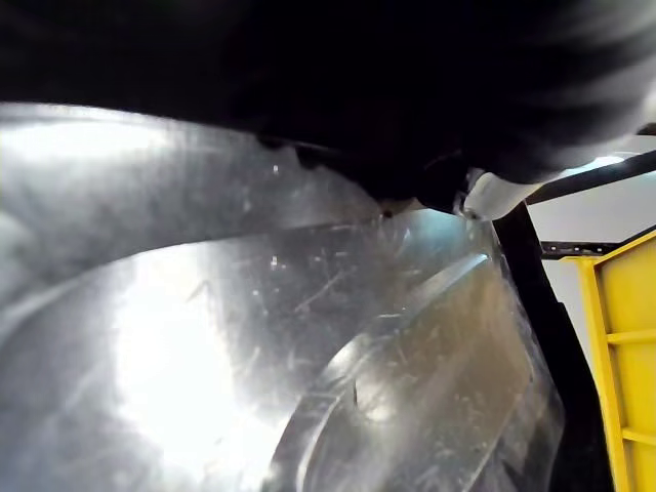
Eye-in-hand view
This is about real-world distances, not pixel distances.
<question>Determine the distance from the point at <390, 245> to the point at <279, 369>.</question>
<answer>6 centimeters</answer>
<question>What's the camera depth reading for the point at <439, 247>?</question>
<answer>13 centimeters</answer>
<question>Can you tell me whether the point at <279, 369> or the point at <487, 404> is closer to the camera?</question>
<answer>The point at <279, 369></answer>
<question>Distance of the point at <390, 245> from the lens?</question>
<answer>11 centimeters</answer>
